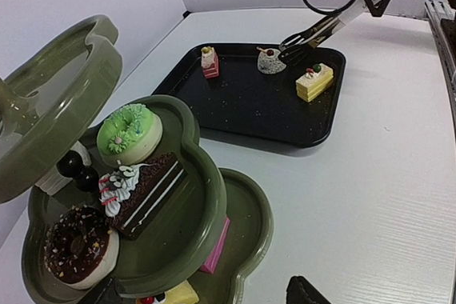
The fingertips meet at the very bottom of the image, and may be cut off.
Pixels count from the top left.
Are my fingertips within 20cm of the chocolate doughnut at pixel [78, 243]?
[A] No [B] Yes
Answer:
B
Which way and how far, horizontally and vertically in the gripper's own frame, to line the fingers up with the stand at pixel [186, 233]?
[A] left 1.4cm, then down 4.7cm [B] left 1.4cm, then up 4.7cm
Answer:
A
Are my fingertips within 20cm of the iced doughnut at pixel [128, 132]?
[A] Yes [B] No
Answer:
A
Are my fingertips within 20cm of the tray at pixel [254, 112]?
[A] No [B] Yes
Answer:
A
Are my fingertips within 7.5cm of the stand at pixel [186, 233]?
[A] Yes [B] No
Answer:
B
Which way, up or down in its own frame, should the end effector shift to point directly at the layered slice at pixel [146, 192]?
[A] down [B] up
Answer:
A
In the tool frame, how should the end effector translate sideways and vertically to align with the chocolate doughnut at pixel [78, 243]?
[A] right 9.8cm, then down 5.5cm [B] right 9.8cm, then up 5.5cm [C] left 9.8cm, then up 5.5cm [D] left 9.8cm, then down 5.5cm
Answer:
D
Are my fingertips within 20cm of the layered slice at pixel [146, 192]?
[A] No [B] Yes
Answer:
B
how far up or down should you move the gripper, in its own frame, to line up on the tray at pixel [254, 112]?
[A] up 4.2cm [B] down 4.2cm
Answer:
B
